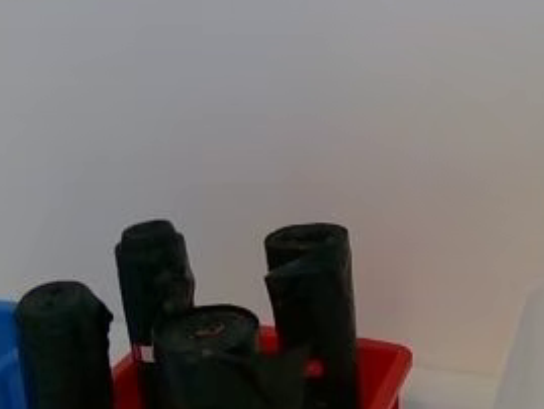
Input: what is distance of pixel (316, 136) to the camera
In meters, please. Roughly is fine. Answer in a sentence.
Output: The range from the camera to pixel (316, 136) is 0.58 meters.
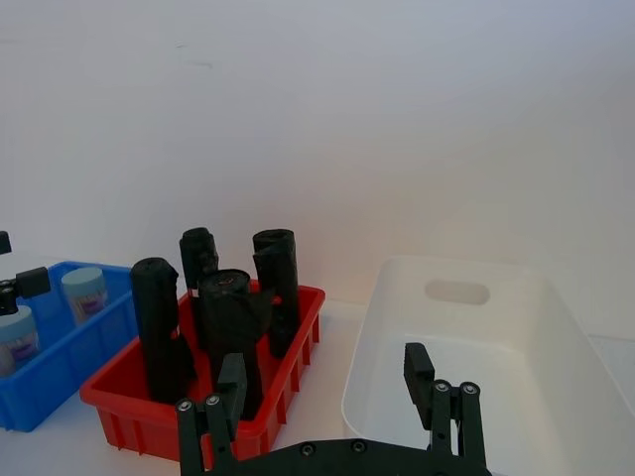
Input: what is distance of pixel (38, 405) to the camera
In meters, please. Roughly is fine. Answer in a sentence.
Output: The range from the camera to pixel (38, 405) is 0.39 meters.
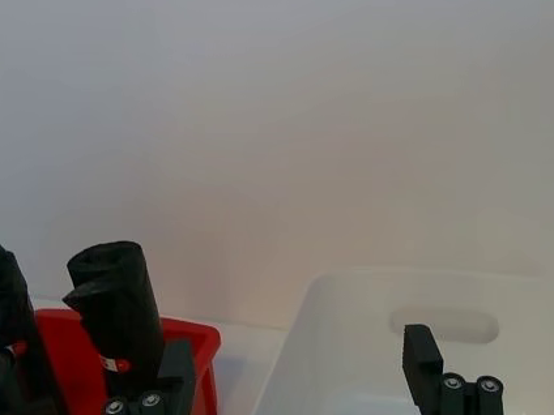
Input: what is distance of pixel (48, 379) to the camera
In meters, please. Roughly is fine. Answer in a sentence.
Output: The range from the camera to pixel (48, 379) is 0.40 meters.
